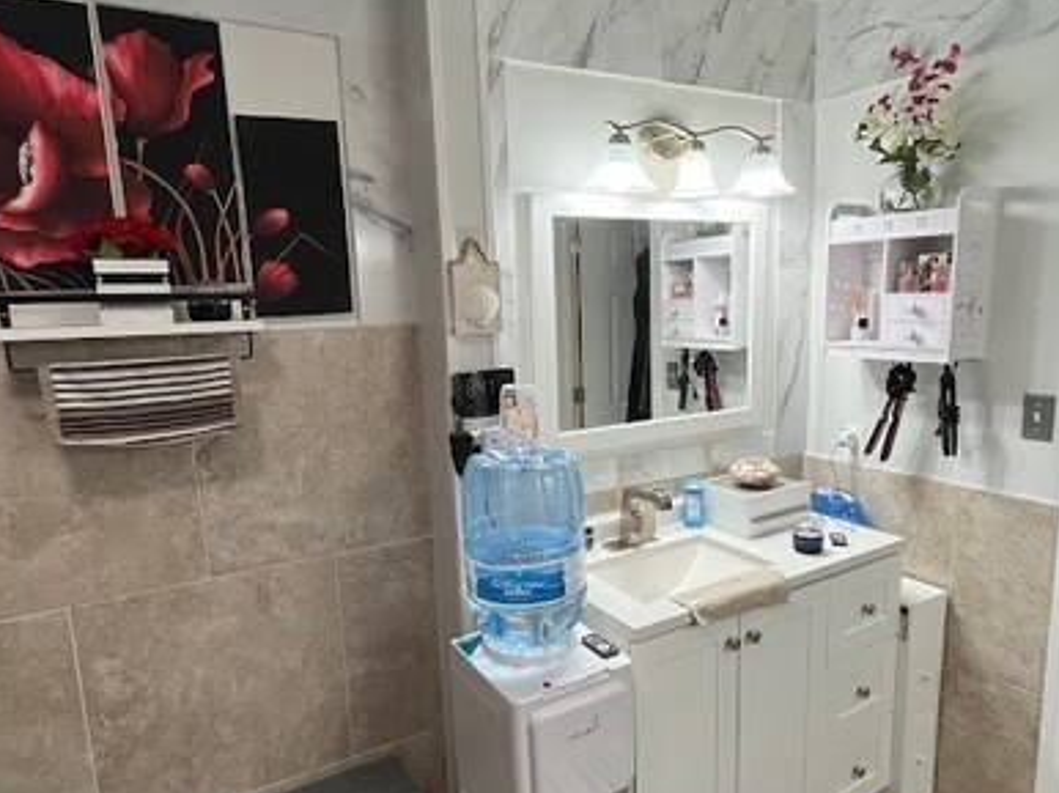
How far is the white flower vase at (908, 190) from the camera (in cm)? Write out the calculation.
Edge pixels: (879, 193), (937, 193)
Physical span ≈ 16.1 cm
Span in the image = 937 − 879 = 58 px
Focal length ≈ 680 px
Depth = focal length × physical span ÷ span in the image = 680 × 16.1 ÷ 58 = 188.8 cm
